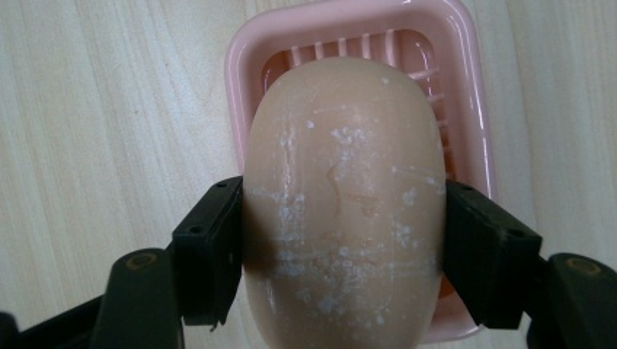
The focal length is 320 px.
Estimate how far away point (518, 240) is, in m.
0.064
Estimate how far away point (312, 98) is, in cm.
7.4
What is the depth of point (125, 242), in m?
0.146
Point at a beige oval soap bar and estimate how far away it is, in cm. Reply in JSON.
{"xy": [344, 208], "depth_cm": 7.2}
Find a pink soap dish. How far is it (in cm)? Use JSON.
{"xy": [412, 34], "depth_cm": 10.3}
